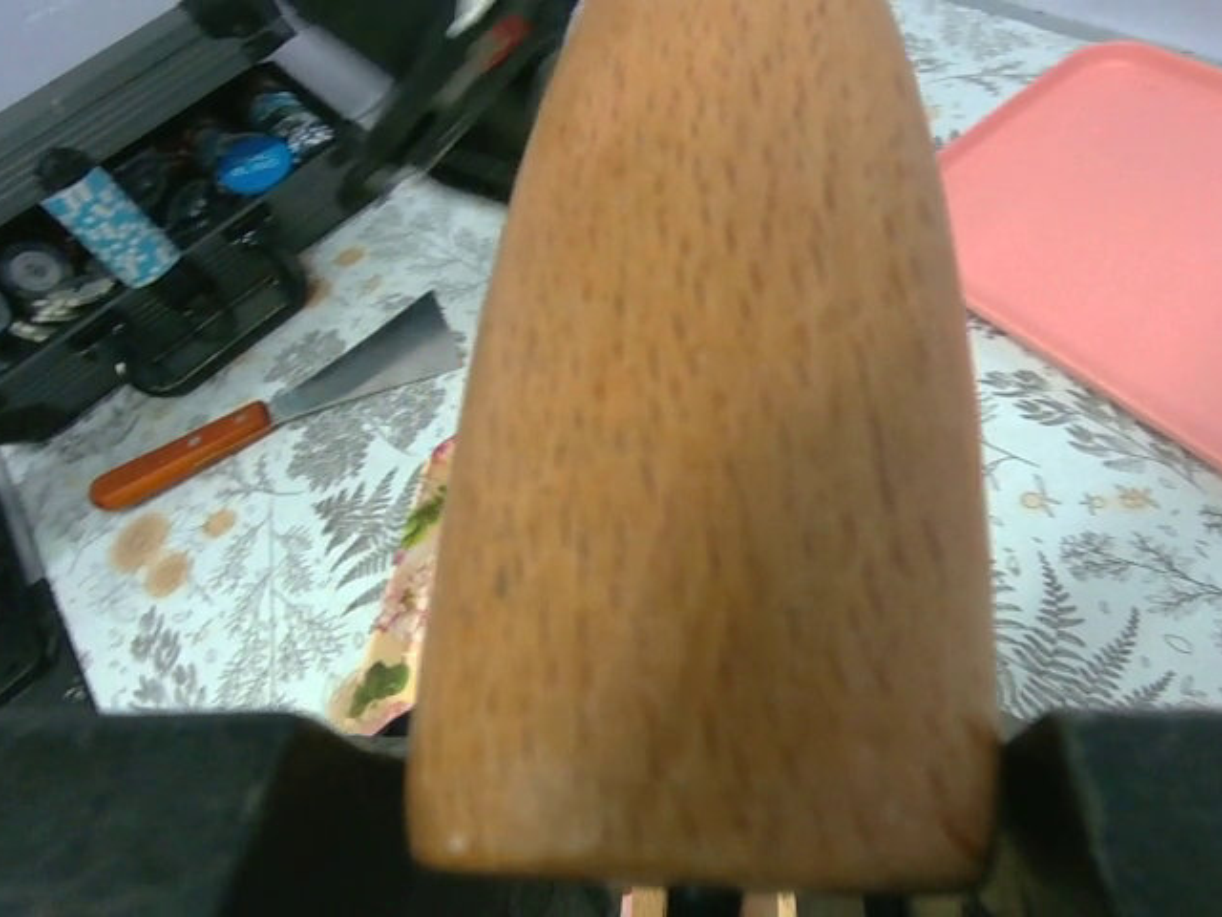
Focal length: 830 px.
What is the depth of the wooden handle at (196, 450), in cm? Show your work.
Actual span ≈ 11.3 cm
Edge pixels: (94, 502), (268, 415)
Span in pixels = √((268 − 94)² + (502 − 415)²) = 195 px
Distance from the camera = focal length × actual span ÷ span in pixels = 830 × 11.3 ÷ 195 = 48.1 cm
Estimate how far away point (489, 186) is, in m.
0.345
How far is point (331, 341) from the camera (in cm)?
55.6
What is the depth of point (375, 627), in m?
0.415
